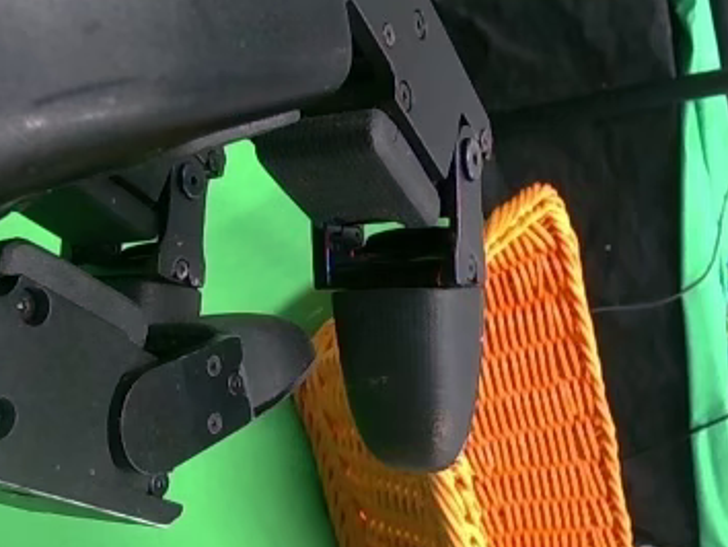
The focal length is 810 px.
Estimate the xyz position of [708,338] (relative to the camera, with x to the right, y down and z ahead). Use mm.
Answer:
(384, 73, 899)

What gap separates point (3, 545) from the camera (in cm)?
22.5

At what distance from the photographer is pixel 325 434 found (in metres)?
0.342

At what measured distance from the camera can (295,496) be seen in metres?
0.340

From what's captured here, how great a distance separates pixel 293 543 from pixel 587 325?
205 millimetres

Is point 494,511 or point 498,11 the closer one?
point 494,511

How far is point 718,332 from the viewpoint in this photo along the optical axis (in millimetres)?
914

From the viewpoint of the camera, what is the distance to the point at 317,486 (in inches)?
13.95

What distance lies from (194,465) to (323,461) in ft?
0.241

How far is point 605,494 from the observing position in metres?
0.463

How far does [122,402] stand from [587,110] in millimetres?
798

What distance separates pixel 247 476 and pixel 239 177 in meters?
0.118

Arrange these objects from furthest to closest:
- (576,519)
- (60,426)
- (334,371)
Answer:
(576,519) > (334,371) > (60,426)

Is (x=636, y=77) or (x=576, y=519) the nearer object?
(x=576, y=519)

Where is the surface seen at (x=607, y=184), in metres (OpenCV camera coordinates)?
(0.259, -0.095, 0.869)

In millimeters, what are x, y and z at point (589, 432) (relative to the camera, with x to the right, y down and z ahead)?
(128, 91, 457)

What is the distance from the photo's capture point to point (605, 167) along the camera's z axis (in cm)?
86.3

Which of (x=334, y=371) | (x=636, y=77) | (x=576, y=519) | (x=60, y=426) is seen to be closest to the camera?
(x=60, y=426)

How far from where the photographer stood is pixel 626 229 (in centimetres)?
88.0

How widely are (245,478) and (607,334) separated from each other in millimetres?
697

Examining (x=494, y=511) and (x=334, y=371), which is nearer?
(x=334, y=371)

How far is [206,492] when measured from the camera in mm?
296

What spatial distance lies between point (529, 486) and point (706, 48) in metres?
0.617
